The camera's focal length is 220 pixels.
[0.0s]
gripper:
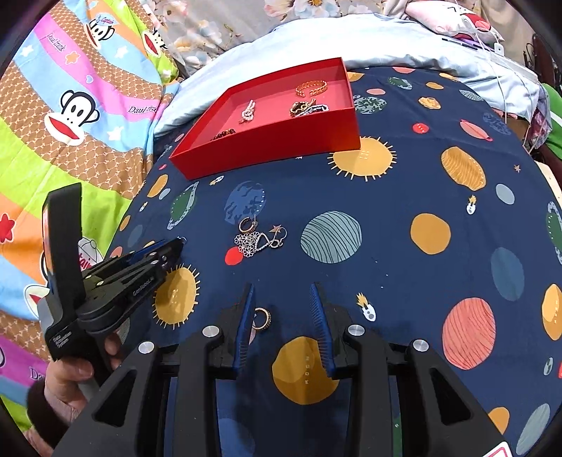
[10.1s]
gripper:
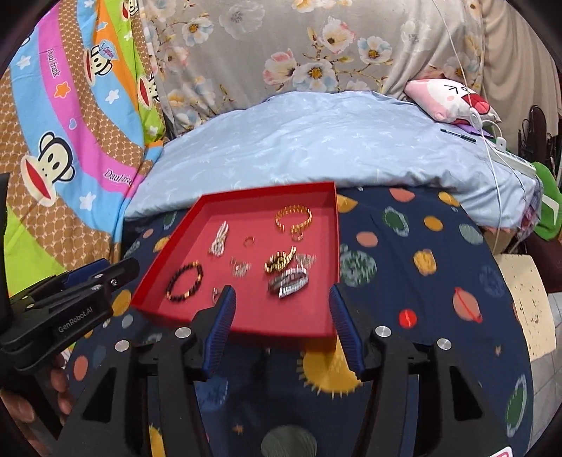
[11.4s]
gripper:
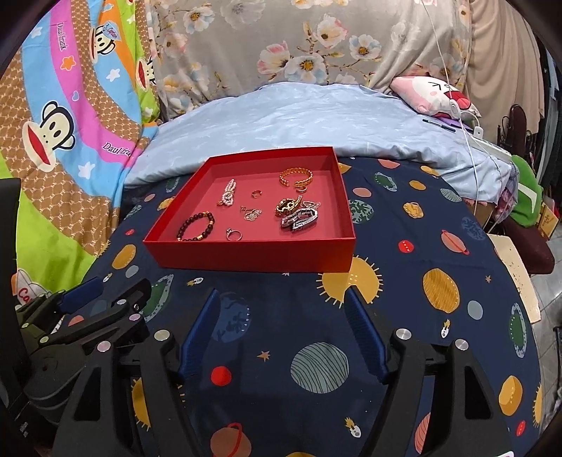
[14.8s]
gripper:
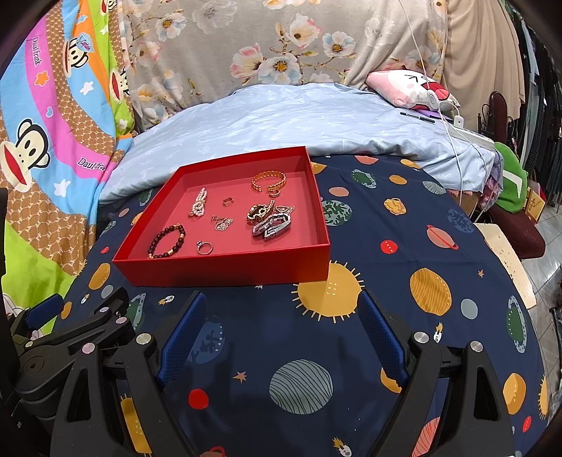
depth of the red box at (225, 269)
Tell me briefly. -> The red box at (225, 269) sits about 195 mm away.
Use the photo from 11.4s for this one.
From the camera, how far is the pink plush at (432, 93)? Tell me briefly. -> Approximately 610 mm.
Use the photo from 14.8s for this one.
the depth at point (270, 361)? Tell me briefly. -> 158 mm.
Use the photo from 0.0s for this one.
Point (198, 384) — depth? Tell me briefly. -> Point (198, 384) sits about 47 mm away.
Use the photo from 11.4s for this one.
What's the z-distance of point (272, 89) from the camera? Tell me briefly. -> Somewhere near 930 mm.
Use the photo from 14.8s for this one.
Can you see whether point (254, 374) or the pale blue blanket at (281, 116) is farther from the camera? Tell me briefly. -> The pale blue blanket at (281, 116) is more distant.
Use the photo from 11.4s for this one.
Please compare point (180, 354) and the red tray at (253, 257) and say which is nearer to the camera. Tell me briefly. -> Going with point (180, 354).
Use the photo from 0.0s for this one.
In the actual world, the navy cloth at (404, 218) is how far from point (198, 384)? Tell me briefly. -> They're about 168 mm apart.
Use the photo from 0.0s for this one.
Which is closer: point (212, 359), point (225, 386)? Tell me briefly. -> The nearer one is point (212, 359).
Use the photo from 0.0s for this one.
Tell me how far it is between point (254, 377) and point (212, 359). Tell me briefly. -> Somewhere around 90 mm.
